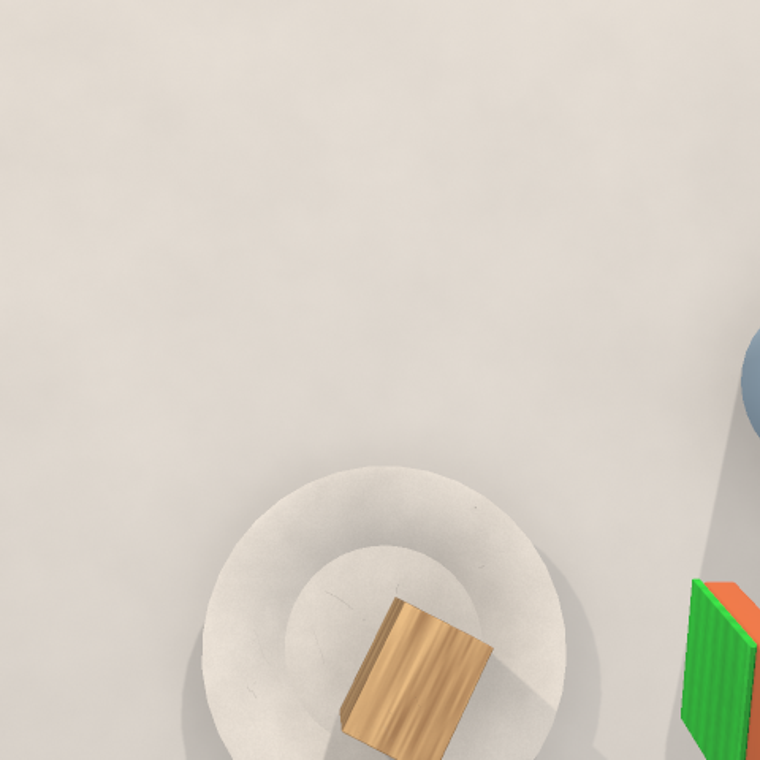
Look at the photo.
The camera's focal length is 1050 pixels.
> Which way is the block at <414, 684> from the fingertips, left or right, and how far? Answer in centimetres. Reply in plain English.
I need to move sideways to line up with the block at <414, 684>, and the move is 3.0 cm to the right.
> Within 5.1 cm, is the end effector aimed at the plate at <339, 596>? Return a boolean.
false
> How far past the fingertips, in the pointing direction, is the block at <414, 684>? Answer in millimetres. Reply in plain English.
The axial distance from the jaws to the block at <414, 684> is 232 mm.
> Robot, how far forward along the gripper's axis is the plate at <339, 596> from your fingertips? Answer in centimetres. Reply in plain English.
The axial distance from the jaws to the plate at <339, 596> is 29.3 cm.
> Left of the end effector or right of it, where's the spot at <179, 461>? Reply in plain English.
The spot at <179, 461> is positioned to the gripper's left.
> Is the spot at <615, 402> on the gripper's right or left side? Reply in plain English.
For alignment with the spot at <615, 402>, the direction of travel is right.
